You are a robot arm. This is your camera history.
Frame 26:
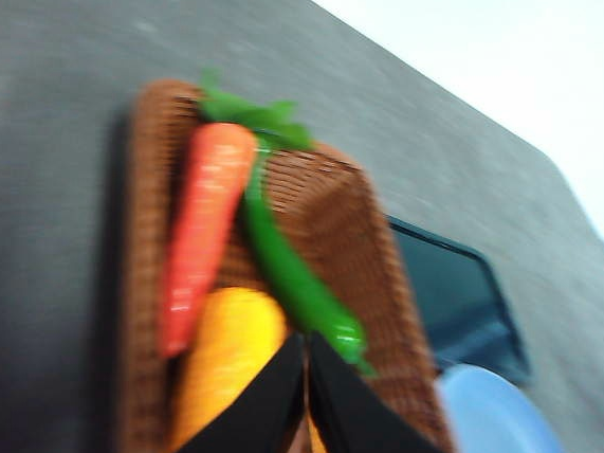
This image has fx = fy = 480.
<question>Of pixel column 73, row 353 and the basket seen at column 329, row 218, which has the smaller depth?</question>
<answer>pixel column 73, row 353</answer>
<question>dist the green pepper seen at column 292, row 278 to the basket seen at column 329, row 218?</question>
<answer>roughly 0.089 meters</answer>
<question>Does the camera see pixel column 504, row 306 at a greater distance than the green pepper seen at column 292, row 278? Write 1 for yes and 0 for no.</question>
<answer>1</answer>
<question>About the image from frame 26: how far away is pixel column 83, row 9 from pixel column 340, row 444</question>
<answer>roughly 0.418 meters</answer>
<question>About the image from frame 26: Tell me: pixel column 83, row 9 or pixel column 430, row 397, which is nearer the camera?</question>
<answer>pixel column 430, row 397</answer>
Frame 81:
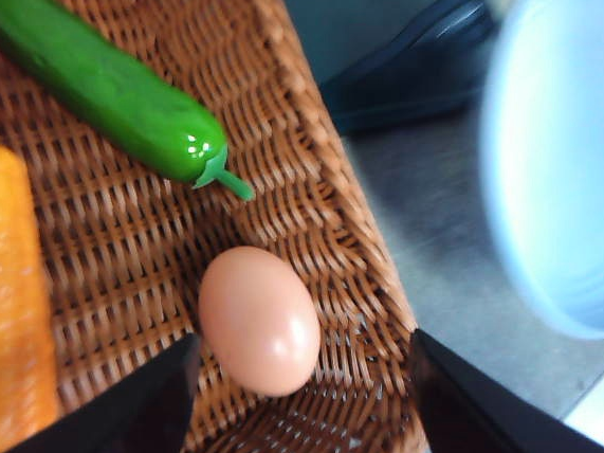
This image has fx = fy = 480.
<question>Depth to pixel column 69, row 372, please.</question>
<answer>roughly 0.176 meters</answer>
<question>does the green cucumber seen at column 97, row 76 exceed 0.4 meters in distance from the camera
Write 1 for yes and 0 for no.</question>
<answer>0</answer>
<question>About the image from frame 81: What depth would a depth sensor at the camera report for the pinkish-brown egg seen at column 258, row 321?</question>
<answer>roughly 0.177 meters</answer>
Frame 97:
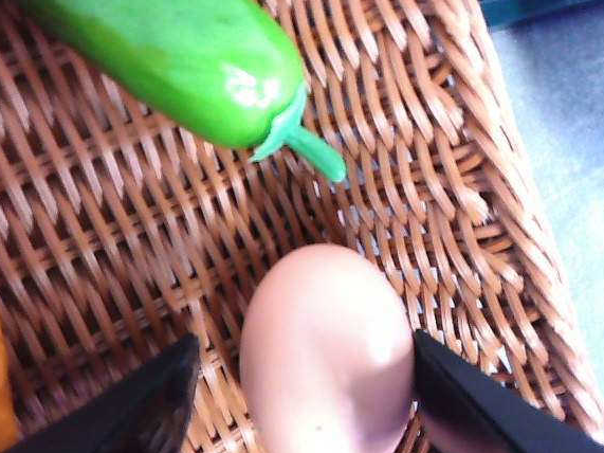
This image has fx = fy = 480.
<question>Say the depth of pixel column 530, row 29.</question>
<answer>roughly 0.202 meters</answer>
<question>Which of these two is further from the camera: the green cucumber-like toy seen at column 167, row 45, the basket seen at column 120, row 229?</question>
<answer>the basket</answer>
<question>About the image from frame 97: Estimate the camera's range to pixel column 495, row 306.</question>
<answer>roughly 0.124 meters</answer>
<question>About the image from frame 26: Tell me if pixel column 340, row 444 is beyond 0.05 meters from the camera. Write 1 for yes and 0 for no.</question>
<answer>1</answer>
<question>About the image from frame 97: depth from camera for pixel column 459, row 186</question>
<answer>roughly 0.116 meters</answer>
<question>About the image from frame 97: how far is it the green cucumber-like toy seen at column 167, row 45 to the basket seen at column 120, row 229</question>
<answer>roughly 0.049 meters</answer>
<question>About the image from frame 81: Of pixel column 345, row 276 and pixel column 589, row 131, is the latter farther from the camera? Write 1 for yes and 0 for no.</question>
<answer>1</answer>
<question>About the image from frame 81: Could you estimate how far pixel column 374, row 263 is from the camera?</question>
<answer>roughly 0.194 meters</answer>
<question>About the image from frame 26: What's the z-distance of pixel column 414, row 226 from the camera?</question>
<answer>roughly 0.522 meters</answer>
